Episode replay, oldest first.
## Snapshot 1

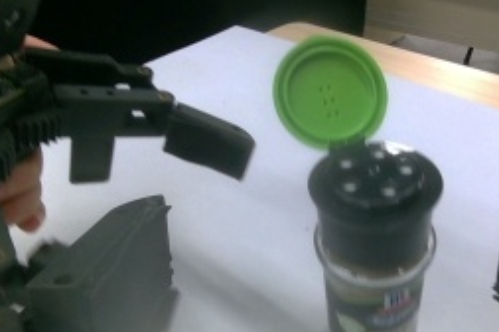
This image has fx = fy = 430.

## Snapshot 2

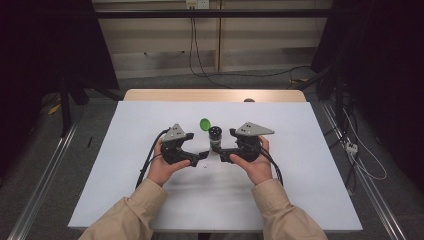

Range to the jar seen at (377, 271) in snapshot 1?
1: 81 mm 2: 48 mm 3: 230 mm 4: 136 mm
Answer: 4
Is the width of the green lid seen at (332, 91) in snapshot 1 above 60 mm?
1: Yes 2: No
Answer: 2
